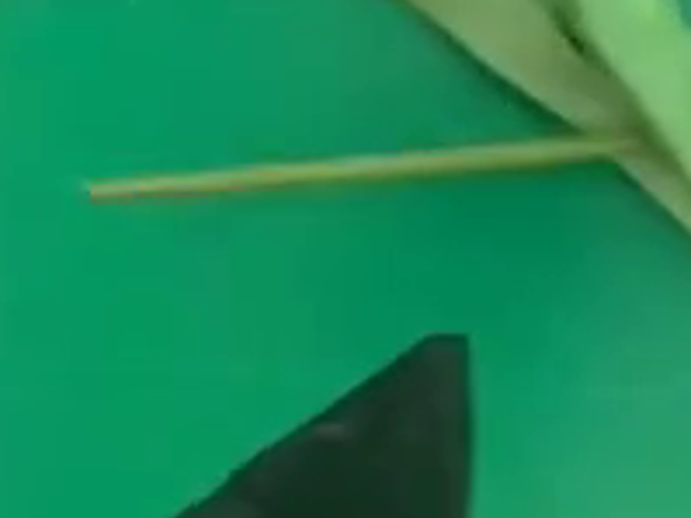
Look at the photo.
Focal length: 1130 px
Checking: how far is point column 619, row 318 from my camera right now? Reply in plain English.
It's about 23.2 centimetres away.
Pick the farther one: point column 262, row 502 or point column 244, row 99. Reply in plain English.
The more distant is point column 244, row 99.
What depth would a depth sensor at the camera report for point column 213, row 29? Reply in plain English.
It's 24.0 centimetres away.
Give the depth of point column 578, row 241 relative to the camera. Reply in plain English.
Its depth is about 23.2 centimetres.
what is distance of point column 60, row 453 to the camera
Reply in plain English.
That's 25.7 centimetres.
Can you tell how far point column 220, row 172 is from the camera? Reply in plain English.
Maybe 24.3 centimetres.
